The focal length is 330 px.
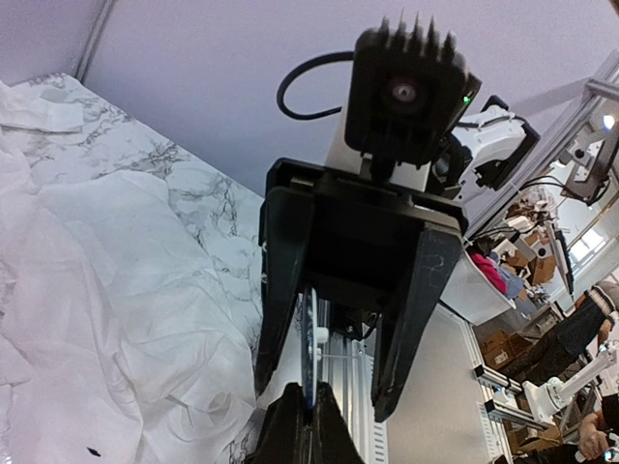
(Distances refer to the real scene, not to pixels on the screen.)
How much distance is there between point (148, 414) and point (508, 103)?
81.8 centimetres

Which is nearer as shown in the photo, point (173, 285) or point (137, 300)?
point (137, 300)

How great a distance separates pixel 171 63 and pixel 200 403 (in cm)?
65.1

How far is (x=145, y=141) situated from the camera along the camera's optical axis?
1.881 feet

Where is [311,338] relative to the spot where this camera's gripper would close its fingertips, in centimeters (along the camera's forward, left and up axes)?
(0.7, -0.1, 1.7)

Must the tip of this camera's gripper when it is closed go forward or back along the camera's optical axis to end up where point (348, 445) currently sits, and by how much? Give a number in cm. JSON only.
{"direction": "back", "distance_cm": 3.1}

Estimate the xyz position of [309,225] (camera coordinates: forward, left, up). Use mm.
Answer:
(131, -1, 0)

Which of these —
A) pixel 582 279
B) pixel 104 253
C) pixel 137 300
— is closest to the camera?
pixel 137 300

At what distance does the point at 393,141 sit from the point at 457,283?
85.2cm

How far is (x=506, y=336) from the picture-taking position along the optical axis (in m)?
2.727

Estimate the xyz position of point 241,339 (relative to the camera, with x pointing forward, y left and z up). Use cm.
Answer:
(35.9, 7.5, -13.0)

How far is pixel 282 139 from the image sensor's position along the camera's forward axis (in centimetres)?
68.8

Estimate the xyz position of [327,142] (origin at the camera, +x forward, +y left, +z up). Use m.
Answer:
(0.684, -0.044, 0.179)

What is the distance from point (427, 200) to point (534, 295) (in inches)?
182.50

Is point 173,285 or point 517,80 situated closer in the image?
point 173,285

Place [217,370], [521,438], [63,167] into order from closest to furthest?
[217,370] < [63,167] < [521,438]

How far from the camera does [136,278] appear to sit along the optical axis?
0.338 meters

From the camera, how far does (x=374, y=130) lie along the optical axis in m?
0.112

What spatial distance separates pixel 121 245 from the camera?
0.362 m

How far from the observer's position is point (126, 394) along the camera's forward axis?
0.180 m

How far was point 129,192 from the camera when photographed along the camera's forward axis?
41.9cm

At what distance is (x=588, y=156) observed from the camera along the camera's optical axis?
590 millimetres

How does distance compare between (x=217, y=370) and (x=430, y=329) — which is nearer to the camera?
(x=217, y=370)

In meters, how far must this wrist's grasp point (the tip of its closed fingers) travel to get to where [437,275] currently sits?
0.067

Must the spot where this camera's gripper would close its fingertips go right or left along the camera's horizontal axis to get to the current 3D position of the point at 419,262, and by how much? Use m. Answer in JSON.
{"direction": "right", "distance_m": 0.043}

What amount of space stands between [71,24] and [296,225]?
73.5cm

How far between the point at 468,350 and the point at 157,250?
827mm
